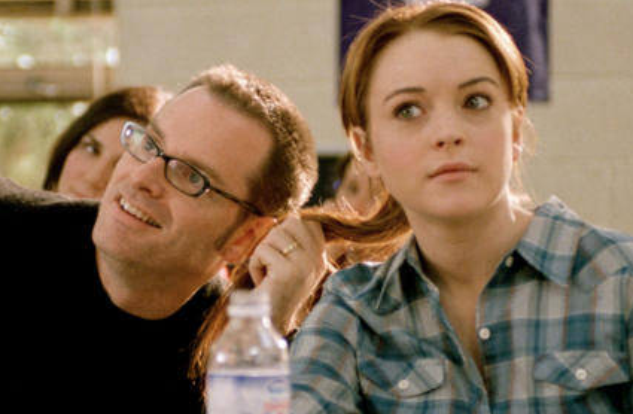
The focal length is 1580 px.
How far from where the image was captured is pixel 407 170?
1.75 m

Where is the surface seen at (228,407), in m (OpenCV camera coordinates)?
(-0.07, 0.17, 1.33)

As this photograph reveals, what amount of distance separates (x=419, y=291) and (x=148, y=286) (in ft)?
1.34

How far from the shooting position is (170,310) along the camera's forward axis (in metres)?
2.04

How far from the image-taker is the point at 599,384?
164cm

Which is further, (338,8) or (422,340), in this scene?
(338,8)

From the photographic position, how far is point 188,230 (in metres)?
2.02

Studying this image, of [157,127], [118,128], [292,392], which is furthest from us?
[118,128]

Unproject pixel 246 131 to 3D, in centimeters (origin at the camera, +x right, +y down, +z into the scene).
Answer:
(-9, -10, 207)

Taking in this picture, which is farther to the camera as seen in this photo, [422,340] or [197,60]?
[197,60]

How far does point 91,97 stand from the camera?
5.29m

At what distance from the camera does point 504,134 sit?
1767 millimetres

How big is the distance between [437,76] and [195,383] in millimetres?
541

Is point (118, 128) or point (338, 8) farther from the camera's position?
point (338, 8)

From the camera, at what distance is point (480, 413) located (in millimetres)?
1681

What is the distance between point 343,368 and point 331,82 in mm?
3273

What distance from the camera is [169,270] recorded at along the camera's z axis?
201 cm

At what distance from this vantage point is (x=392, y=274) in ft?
5.75

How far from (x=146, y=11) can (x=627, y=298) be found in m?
3.64

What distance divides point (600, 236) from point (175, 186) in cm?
58

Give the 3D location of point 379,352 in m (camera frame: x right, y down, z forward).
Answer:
(0.07, 0.16, 1.74)

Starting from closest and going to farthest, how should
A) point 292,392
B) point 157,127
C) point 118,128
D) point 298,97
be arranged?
point 292,392 → point 157,127 → point 118,128 → point 298,97

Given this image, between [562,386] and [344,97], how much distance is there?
17.4 inches
